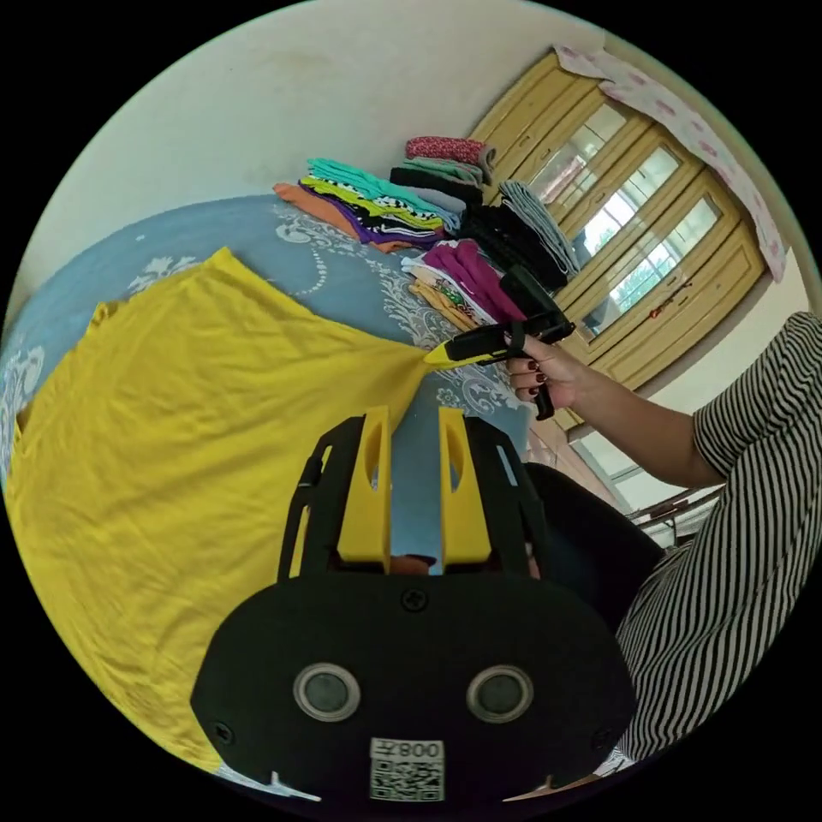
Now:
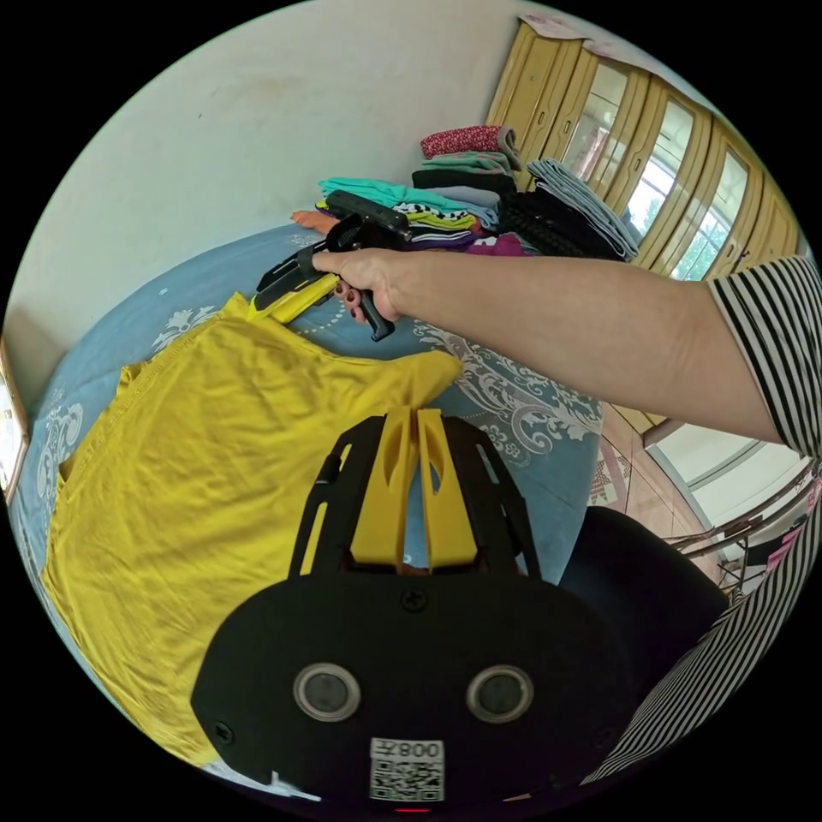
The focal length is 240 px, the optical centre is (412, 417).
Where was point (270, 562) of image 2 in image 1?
[266, 492]
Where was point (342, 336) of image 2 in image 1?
[324, 302]
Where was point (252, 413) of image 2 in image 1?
[244, 354]
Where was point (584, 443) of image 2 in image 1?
[519, 412]
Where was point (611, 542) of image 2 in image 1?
[546, 486]
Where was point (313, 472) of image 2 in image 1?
[308, 407]
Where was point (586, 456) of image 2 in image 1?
[520, 422]
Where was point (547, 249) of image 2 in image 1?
[499, 258]
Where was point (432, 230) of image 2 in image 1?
[403, 225]
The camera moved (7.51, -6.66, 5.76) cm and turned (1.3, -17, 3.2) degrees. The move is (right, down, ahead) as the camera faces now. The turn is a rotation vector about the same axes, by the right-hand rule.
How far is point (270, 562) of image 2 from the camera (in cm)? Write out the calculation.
Same point in image 1: (266, 492)
Lens distortion: too large to triangulate
Estimated depth ≈ 21.2 cm
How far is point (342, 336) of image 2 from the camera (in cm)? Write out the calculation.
Same point in image 1: (324, 302)
Lens distortion: too large to triangulate
Estimated depth ≈ 42.9 cm
